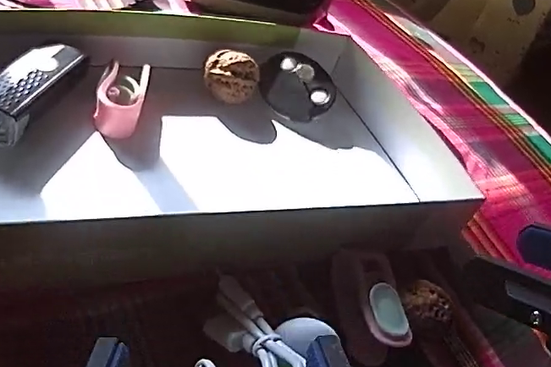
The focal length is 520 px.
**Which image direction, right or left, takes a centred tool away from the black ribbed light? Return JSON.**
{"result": "right"}

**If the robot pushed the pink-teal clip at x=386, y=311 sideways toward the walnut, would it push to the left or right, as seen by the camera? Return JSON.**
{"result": "left"}

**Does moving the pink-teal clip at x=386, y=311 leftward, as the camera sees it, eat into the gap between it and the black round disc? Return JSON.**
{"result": "yes"}

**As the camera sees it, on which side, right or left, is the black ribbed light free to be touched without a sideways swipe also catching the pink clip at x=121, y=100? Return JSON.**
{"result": "left"}

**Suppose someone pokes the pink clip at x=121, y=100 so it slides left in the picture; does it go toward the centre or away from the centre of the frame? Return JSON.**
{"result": "away from the centre"}

